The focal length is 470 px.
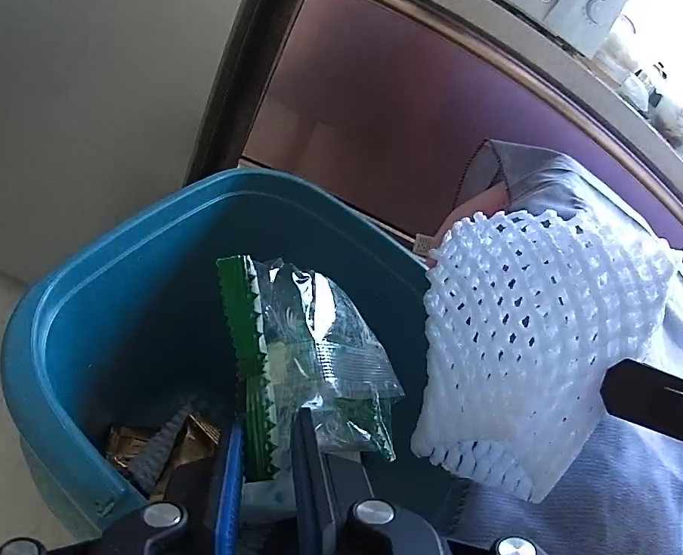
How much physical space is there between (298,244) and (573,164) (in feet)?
0.973

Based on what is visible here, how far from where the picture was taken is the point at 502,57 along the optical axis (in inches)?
20.50

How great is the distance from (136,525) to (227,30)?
1.652 ft

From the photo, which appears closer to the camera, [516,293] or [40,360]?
[40,360]

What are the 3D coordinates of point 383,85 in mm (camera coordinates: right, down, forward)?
(61, -248, 570)

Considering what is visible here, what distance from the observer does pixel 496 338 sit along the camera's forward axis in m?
0.156

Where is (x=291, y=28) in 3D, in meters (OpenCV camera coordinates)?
(-0.052, -0.317, 0.530)

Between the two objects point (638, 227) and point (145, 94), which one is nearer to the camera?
point (638, 227)

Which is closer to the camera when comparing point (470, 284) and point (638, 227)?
point (470, 284)

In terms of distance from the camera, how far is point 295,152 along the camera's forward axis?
65.2 centimetres

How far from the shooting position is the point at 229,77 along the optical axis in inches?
20.96

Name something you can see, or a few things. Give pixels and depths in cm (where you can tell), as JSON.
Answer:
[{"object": "net", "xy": [532, 362]}, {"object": "open blue trash bin", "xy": [78, 302], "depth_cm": 16.7}, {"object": "grey fridge", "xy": [48, 7], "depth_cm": 41.8}]

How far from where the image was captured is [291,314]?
134 mm

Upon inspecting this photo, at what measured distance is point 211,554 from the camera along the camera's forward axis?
66 millimetres

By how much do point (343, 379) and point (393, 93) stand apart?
0.522 m

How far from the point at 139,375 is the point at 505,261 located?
0.231 metres

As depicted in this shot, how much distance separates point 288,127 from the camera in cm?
62.7

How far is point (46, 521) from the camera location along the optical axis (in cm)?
56.8
